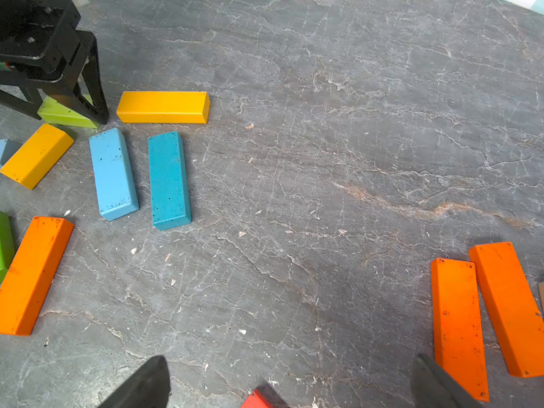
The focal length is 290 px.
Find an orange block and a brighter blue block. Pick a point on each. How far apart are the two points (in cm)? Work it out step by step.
Orange block: pixel (12, 316), depth ≈ 21.9 cm
Brighter blue block: pixel (108, 146), depth ≈ 28.1 cm
Offset in the image plane ≈ 14.0 cm
Depth offset = 28.1 − 21.9 = 6.2 cm
Total distance = √(offset in the image plane² + depth offset²) = √(14.0² + 6.2²) = 15.3 cm
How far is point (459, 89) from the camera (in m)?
0.316
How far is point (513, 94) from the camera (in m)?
0.312
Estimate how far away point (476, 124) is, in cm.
29.7
